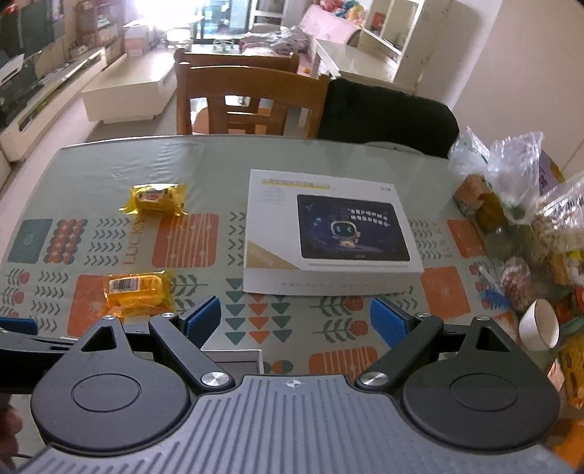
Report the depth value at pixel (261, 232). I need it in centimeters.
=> 34.7
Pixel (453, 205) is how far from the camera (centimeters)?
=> 57.6
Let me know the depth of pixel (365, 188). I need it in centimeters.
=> 43.3
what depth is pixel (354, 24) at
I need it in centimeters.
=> 150.5
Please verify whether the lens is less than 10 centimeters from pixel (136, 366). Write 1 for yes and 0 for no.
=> 1
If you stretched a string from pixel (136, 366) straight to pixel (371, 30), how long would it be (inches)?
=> 75.8
